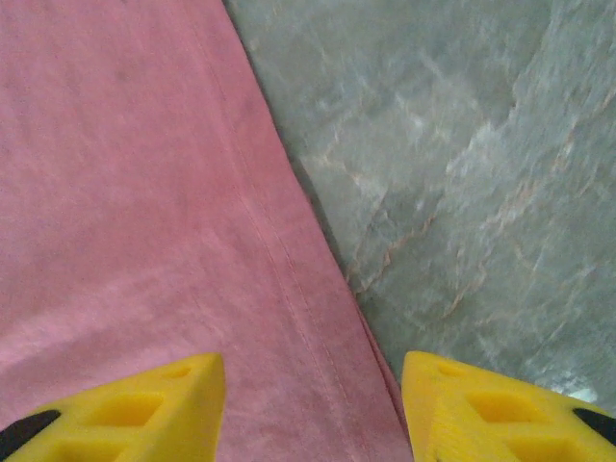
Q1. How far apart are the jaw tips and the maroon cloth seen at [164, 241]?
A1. Looks like 8.5 cm.

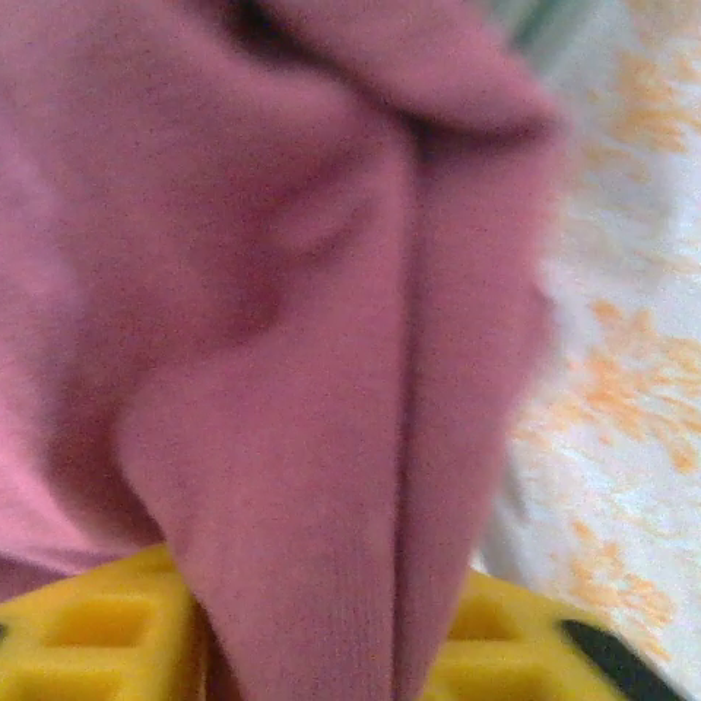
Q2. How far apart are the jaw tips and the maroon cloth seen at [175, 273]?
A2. Looks like 5.1 cm.

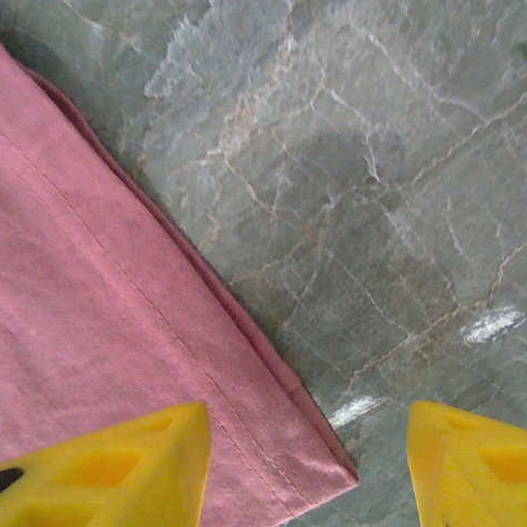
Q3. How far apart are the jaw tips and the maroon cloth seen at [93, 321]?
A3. Looks like 6.5 cm.

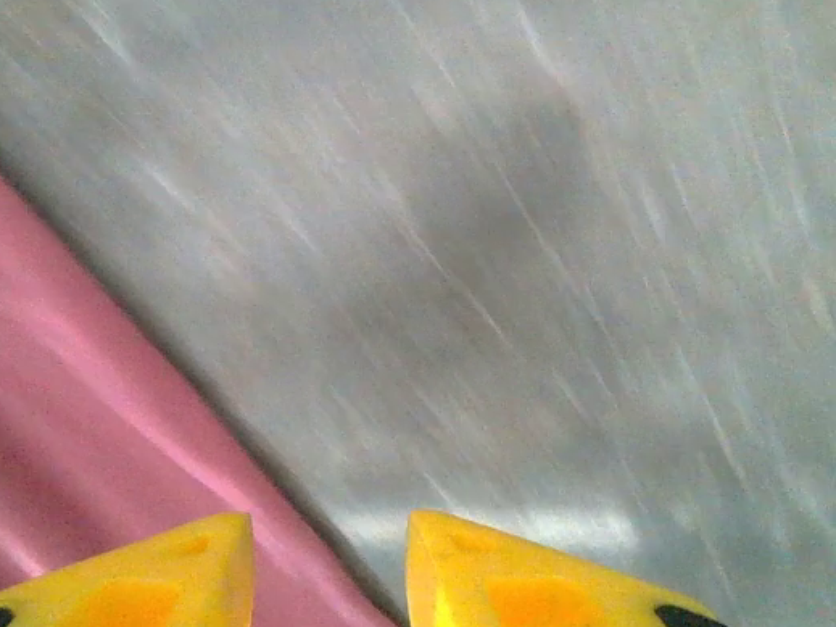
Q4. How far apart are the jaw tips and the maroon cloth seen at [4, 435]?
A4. Looks like 9.9 cm.

